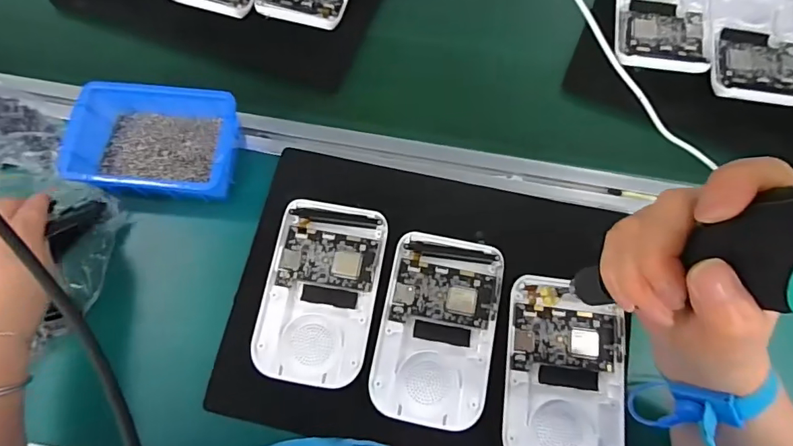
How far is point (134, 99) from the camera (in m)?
0.432
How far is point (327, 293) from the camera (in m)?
0.411
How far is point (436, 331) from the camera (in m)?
0.403
